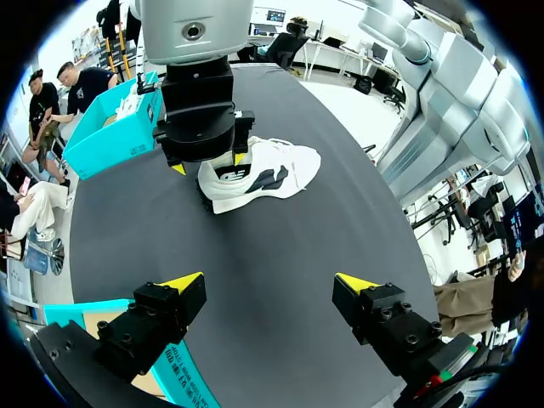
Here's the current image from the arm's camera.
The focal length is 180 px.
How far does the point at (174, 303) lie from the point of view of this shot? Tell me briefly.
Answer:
Estimated at 0.065 m.
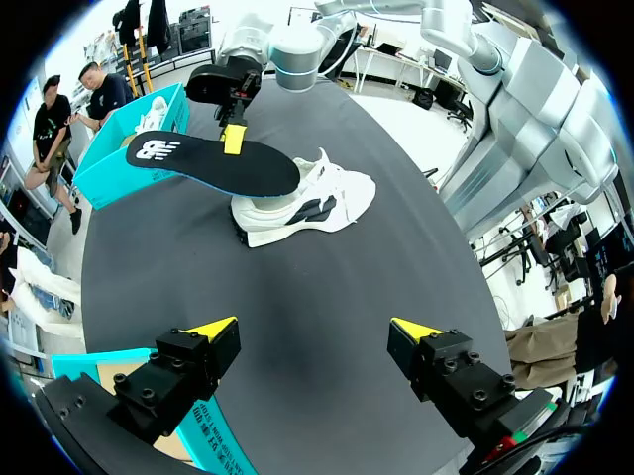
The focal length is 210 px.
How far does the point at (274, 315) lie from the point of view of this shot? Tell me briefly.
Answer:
Estimated at 0.320 m.
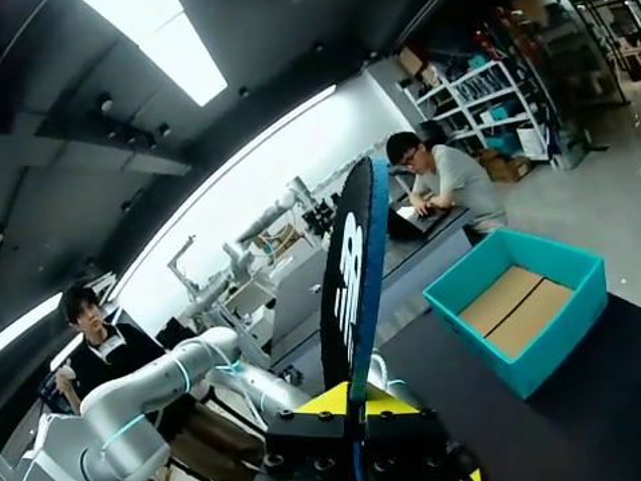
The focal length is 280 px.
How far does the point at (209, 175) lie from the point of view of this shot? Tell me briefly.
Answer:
Estimated at 4.495 m.
